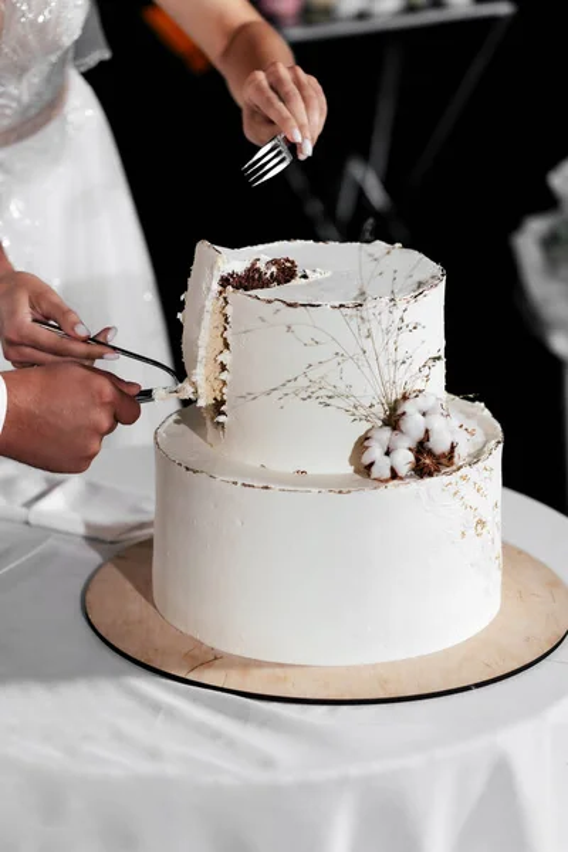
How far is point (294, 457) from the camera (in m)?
1.414
